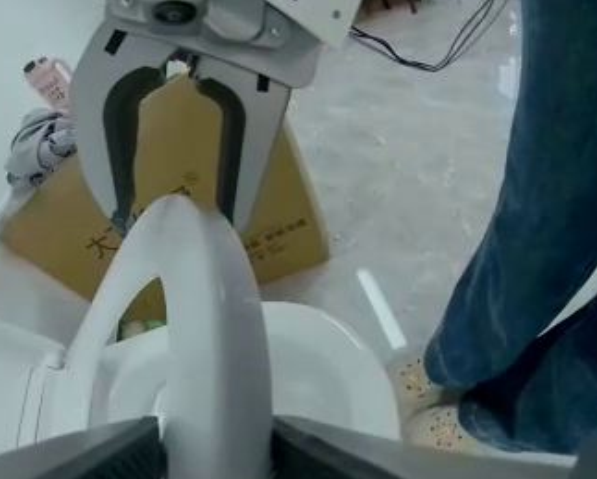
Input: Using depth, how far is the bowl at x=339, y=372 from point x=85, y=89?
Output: 0.322 meters.
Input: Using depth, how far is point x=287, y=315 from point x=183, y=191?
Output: 0.422 meters.
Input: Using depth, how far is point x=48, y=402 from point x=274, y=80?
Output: 0.546 meters.
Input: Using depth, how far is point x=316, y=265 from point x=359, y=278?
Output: 0.141 meters.
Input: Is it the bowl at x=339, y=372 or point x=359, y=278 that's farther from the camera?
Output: Point x=359, y=278.
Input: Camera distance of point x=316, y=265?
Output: 0.921 meters.
